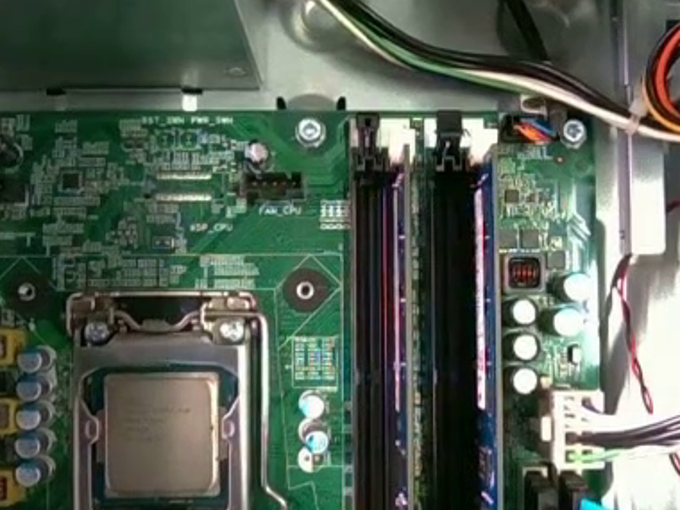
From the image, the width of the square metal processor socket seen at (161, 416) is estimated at 0.029 metres.
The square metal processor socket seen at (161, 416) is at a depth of 0.185 metres.
